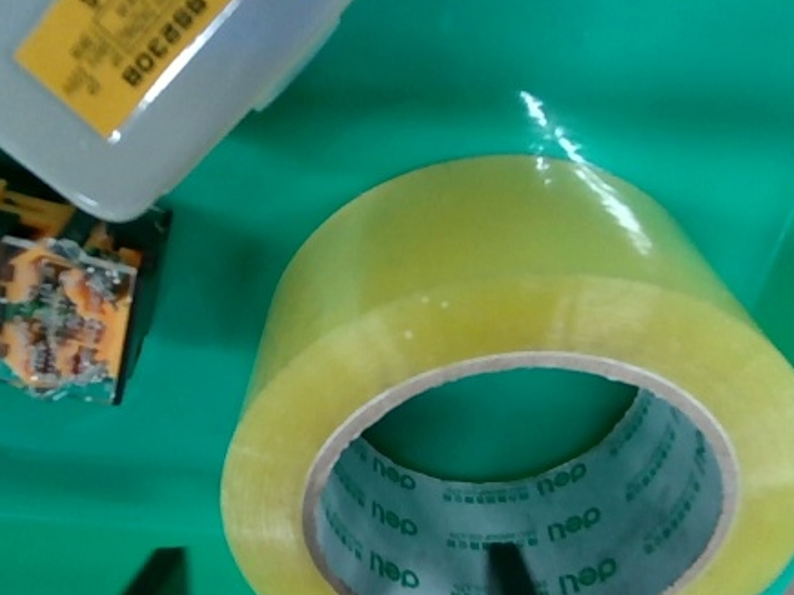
**Keeping the gripper fixed, which way in the image must the tape at (x=525, y=253) be moved to line up with it: left or right?**
Left

**The tape at (x=525, y=253) is the destination. Which way should the green tray at (x=669, y=10) be pushed: left or right?**
Left

**In which vertical direction, as seen in the image, should the gripper move to get farther from the green tray at (x=669, y=10)?**
Down

**For the tape at (x=525, y=253) to reach the green tray at (x=669, y=10), which vertical direction in the image does it need to move?**
Up

